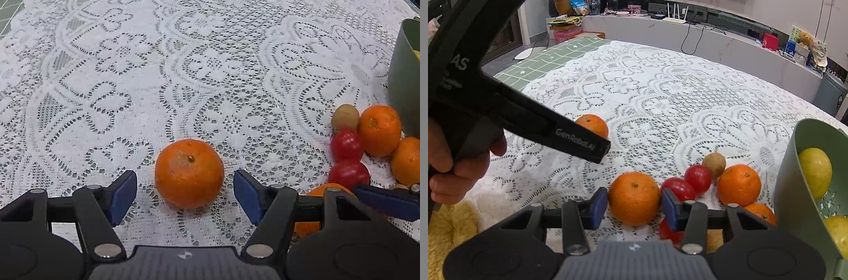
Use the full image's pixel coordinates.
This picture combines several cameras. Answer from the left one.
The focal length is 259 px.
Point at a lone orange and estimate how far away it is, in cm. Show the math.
Position in the image: (189, 174)
Edge pixels: (154, 174), (224, 174)
Size in the image = 224 - 154 = 70 px
Real size ~ 4.2 cm
Depth = focal length * real size / size in the image = 259 * 4.2 / 70 = 15.5 cm
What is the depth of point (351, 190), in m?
0.149
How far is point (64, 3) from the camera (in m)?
0.333
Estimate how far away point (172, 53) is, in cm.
25.9
